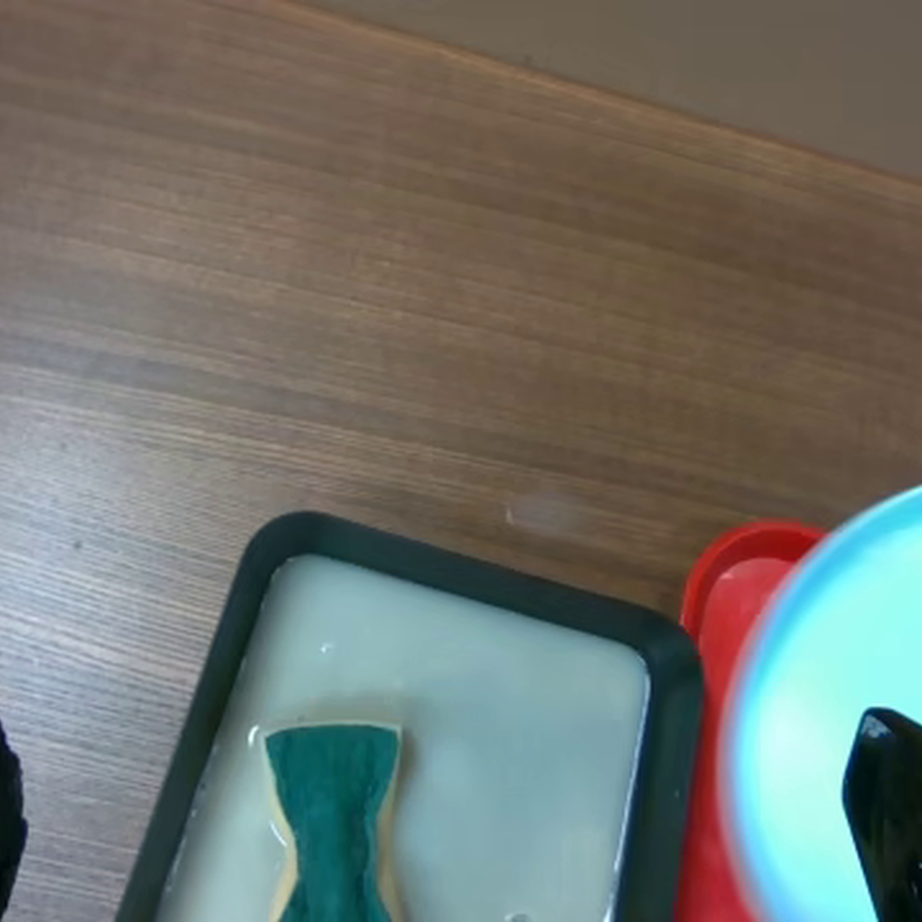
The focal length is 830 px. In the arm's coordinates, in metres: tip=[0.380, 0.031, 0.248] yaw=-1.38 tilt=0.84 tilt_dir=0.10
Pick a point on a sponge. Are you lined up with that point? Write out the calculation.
Sponge: pixel (334, 759)
Spot straight below the gripper: (366, 781)
Error right in the picture ≈ -0.012 m
Error up in the picture ≈ 0.007 m
Picture right, in the arm's axes = (cos(yaw), sin(yaw)) = (cos(-1.38), sin(-1.38)) = (0.190, -0.982)
Picture up, in the arm's axes = (-sin(yaw), cos(yaw)) = (0.982, 0.190)
Move = error right * picture right + error up * picture up = -0.012 * (0.190, -0.982) + 0.007 * (0.982, 0.190) = (0.005, 0.013) m
Goal = tip + move = (0.380, 0.031) + (0.005, 0.013) = (0.385, 0.044) m
Length of the move = sqrt(0.005^2 + 0.013^2) = 0.014 m
Lined up (within 0.02 m)? 0.014 < 0.02, so yes
